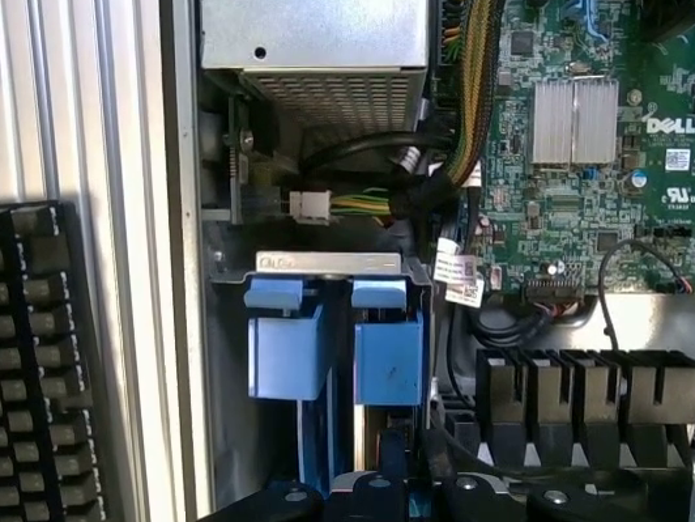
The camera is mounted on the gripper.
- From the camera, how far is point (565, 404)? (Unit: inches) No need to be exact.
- 9 in
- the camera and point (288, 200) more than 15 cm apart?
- yes
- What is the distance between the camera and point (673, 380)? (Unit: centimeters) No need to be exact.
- 21 cm
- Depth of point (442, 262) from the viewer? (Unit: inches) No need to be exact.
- 9 in
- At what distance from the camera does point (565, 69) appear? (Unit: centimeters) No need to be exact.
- 28 cm
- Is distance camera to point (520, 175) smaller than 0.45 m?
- yes
